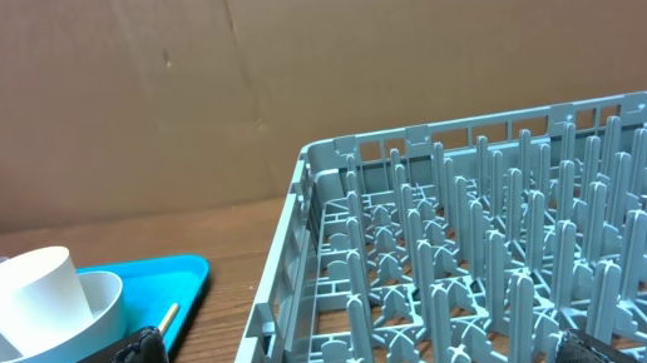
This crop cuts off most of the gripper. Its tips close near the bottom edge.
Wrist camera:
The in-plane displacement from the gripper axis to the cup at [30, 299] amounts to 27.1 cm left and 14.0 cm down.
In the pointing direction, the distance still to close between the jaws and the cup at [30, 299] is 19.4 cm.
